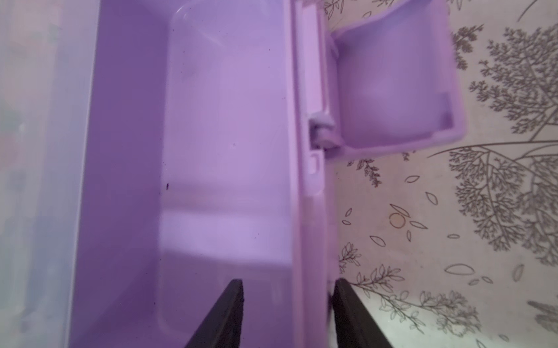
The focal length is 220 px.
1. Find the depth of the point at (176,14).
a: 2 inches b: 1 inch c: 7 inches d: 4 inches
c
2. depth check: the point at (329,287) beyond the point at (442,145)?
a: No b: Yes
a
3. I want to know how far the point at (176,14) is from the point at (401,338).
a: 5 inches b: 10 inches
b
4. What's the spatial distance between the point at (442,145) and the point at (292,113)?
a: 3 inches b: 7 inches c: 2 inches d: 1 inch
a
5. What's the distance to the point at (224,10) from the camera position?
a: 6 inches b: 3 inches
a
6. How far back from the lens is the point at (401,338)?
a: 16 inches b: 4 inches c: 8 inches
b
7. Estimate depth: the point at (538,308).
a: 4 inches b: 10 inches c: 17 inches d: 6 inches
a
